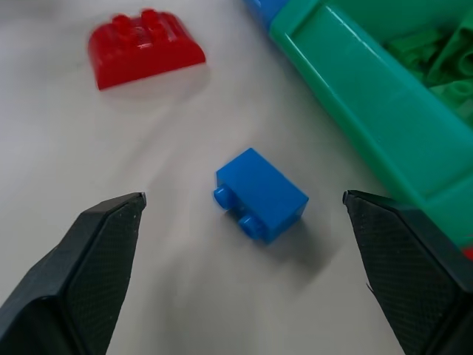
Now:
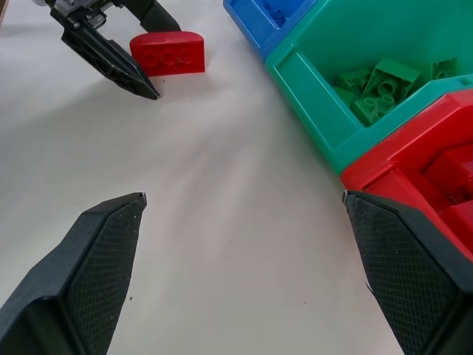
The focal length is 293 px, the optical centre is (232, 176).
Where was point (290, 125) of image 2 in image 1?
[318, 134]
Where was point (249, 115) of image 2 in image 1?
[248, 120]
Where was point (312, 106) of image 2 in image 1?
[367, 107]
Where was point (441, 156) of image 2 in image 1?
out of view
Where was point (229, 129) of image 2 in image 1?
[216, 148]
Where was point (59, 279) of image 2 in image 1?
on the gripper
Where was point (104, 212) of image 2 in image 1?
on the gripper
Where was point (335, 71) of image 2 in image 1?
[383, 37]
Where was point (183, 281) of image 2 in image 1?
out of view
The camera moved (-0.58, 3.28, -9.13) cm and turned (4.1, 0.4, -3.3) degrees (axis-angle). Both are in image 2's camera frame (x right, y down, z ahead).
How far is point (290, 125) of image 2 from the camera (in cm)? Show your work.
Match in image 1: (318, 134)
Lens distortion: small
Corrected for the turn = (318, 134) rotated by (-4.1, -0.4, 3.3) degrees = (317, 160)
Disparity in y = 160 - 125 = 35 px
Pixels from centre = 160 - 176 = -16 px
Depth = (focal length * move down - pixels from centre * move ahead) / disparity = (293 * 3.28 - (-16) * (-9.13)) / 35 = (961.04 - 146.08) / 35 = 814.96 / 35 = 23.3 cm
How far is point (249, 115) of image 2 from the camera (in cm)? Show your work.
Match in image 1: (248, 120)
Lens distortion: small
Corrected for the turn = (248, 120) rotated by (-4.1, -0.4, 3.3) degrees = (248, 142)
Disparity in y = 142 - 115 = 27 px
Pixels from centre = 142 - 176 = -34 px
Depth = (focal length * move down - pixels from centre * move ahead) / disparity = (293 * 3.28 - (-34) * (-9.13)) / 27 = (961.04 - 310.42) / 27 = 650.62 / 27 = 24.1 cm
